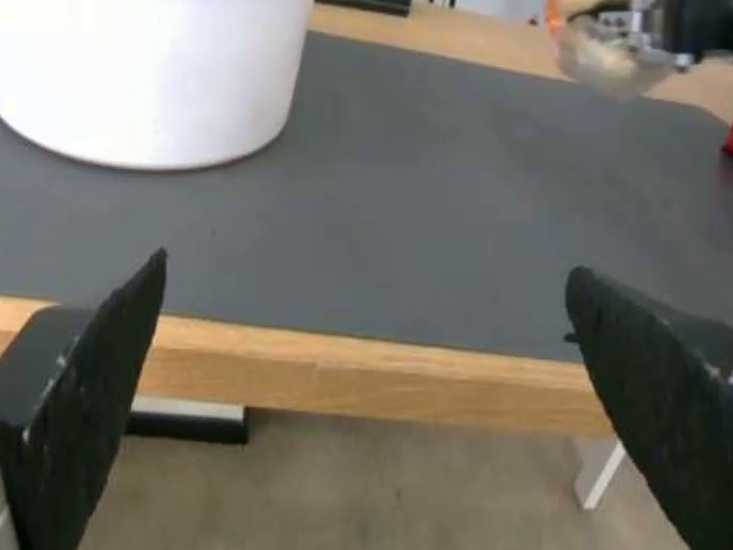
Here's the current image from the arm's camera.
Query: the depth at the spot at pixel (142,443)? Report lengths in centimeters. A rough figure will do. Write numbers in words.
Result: One hundred eight centimetres.
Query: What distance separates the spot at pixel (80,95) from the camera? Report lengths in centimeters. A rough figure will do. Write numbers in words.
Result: Twenty-five centimetres.
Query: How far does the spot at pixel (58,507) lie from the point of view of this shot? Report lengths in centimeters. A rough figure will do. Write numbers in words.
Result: Eight centimetres.
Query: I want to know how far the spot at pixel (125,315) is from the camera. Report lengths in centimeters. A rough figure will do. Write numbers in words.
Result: Ten centimetres.
